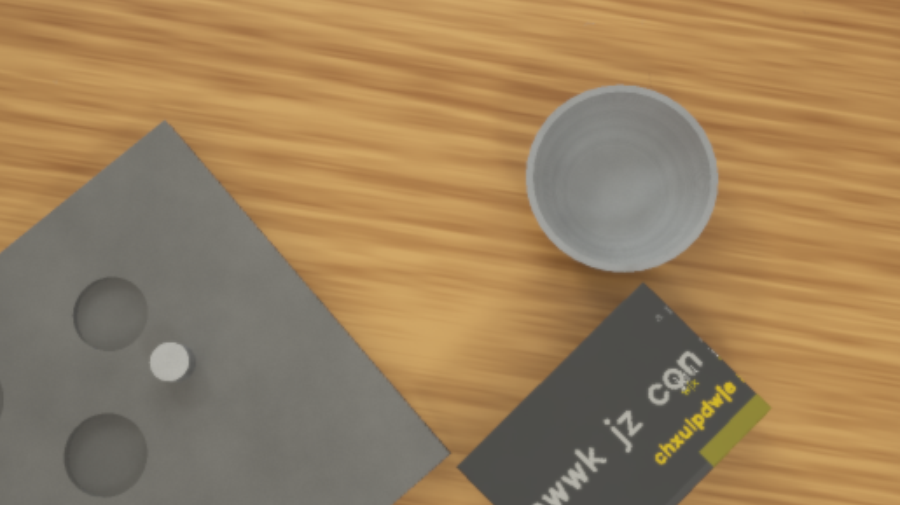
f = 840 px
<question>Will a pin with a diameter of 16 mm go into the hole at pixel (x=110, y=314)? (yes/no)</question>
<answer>Yes</answer>
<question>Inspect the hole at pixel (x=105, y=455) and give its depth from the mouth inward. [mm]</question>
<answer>Approximately 4 mm</answer>
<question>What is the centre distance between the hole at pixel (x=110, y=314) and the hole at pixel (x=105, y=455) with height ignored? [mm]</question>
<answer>Approximately 60 mm</answer>
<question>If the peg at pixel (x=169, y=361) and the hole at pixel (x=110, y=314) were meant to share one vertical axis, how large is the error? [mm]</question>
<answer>Approximately 36 mm</answer>
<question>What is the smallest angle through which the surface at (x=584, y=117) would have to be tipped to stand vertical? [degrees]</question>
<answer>Approximately 32°</answer>
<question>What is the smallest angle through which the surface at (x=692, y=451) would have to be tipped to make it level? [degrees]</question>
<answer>Approximately 0°</answer>
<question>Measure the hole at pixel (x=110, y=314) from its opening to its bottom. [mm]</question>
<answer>Approximately 3 mm</answer>
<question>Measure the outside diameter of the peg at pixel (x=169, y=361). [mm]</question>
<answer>Approximately 16 mm</answer>
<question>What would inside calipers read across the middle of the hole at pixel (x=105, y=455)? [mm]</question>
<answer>Approximately 35 mm</answer>
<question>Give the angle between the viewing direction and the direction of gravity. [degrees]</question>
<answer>Approximately 13°</answer>
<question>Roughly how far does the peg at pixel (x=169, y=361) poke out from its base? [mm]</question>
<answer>Approximately 8 mm</answer>
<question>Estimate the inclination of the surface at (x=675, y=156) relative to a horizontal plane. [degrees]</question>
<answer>Approximately 49°</answer>
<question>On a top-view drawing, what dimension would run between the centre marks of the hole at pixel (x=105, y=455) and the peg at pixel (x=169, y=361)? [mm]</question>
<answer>Approximately 48 mm</answer>
